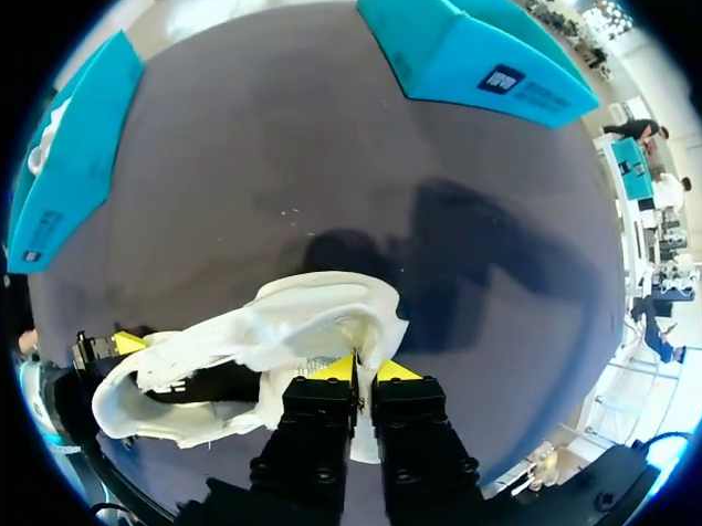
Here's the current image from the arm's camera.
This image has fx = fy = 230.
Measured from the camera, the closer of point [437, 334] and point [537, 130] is point [437, 334].
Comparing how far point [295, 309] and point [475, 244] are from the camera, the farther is point [475, 244].
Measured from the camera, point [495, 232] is 232 mm away.
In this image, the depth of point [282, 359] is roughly 124 mm.
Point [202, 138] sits 193 mm from the camera.
